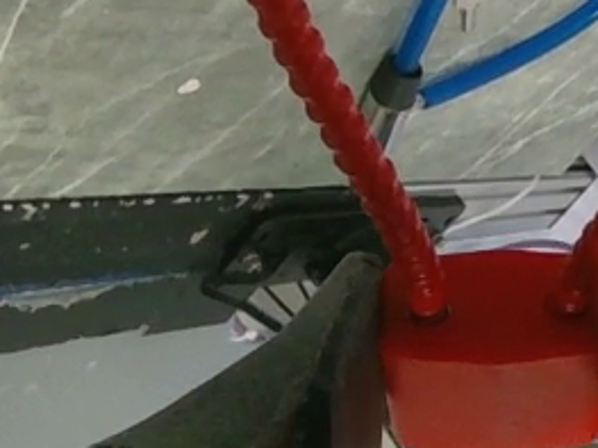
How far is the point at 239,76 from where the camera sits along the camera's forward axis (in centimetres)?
47.1

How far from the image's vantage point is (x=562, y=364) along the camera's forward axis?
0.408 ft

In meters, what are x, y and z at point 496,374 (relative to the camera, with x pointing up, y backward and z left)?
(-0.019, -0.125, -0.025)

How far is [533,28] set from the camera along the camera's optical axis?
0.571 metres

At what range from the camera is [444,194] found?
0.708 meters

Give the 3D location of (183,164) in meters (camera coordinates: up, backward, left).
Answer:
(0.029, -0.506, 0.053)

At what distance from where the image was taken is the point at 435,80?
563 mm

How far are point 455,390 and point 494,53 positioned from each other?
1.550ft

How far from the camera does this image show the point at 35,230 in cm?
49.0

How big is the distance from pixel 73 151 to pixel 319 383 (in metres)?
0.375

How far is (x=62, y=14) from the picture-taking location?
388mm

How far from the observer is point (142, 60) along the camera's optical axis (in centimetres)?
43.0

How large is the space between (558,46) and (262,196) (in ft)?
0.691

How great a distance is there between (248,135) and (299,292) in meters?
0.162

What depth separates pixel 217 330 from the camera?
67.9 cm

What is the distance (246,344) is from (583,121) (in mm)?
297

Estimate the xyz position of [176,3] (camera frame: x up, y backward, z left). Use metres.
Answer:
(0.088, -0.410, 0.046)
